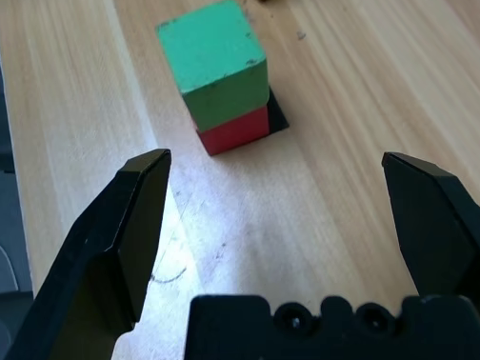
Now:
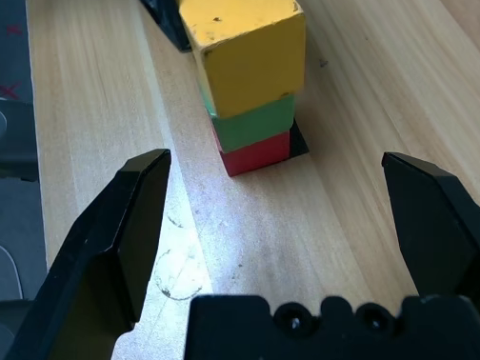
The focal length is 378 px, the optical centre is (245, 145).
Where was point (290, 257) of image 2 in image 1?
[274, 234]
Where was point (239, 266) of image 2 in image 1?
[223, 245]
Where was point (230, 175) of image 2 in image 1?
[209, 155]
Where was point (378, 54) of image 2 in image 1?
[357, 24]
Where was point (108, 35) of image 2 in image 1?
[78, 17]
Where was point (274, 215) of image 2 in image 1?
[256, 193]
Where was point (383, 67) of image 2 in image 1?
[362, 37]
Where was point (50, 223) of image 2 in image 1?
[29, 213]
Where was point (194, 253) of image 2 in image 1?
[177, 235]
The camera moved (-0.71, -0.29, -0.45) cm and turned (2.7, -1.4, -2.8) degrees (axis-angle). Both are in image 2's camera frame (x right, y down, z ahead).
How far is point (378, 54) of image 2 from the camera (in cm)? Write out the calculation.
Match in image 1: (357, 24)
Lens distortion: small
Corrected for the turn = (357, 24) rotated by (-2.7, 1.4, 2.8) degrees = (371, 48)
Disparity in x = 371 − 378 = -7 px, too small to triangulate
Depth ≈ 26.4 cm
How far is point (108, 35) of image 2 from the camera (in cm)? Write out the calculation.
Match in image 1: (78, 17)
Lens distortion: small
Corrected for the turn = (78, 17) rotated by (-2.7, 1.4, 2.8) degrees = (97, 30)
Disparity in x = 97 − 108 = -11 px
Pixels from centre = 97 − 245 = -148 px
Depth = (focal length × move right − pixels from centre × move ahead) / disparity = (378 × (-0.71) − (-148) × (-0.45)) / (-11) = (-268.38 − 66.6) / (-11) = -334.98 / (-11) = 30.5 cm
